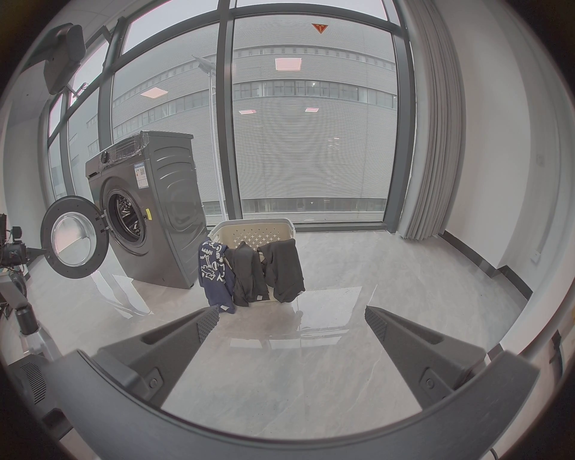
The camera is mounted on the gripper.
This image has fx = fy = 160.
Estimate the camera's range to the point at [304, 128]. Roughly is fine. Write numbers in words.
One thousand one hundred ten millimetres.
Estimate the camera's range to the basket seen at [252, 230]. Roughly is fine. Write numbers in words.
Eight hundred fifteen millimetres.
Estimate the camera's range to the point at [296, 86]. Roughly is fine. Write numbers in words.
Nine hundred forty-nine millimetres.
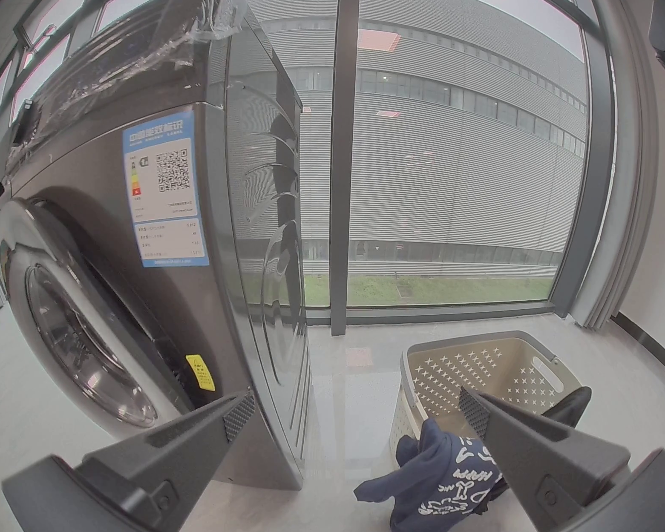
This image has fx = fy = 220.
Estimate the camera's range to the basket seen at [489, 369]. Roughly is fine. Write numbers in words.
Four hundred seventy-four millimetres.
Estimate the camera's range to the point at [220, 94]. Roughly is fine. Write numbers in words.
One hundred thirty millimetres.
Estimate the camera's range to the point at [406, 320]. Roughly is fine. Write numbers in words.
One thousand forty-four millimetres.
